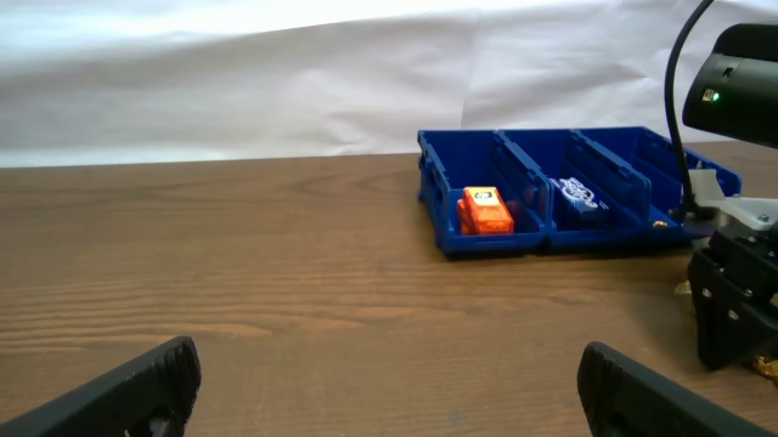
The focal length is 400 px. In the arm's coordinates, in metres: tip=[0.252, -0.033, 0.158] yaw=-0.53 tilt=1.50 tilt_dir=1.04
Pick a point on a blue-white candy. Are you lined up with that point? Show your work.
Blue-white candy: pixel (578, 193)
Spot straight below the gripper: below the image
Error right in the image ≈ 0.192 m
Error up in the image ≈ 0.319 m
Image right, in the arm's axes = (cos(yaw), sin(yaw)) = (cos(-0.53), sin(-0.53)) = (0.863, -0.506)
Image up, in the arm's axes = (-sin(yaw), cos(yaw)) = (0.506, 0.863)
Move = error right × image right + error up × image up = 0.192 × (0.863, -0.506) + 0.319 × (0.506, 0.863) = (0.327, 0.178) m
Target = tip + move = (0.252, -0.033) + (0.327, 0.178) = (0.579, 0.145) m
Distance to move = √(0.327² + 0.178²) = 0.372 m
Lined up (within 0.02 m)? 0.372 ≥ 0.02, so no
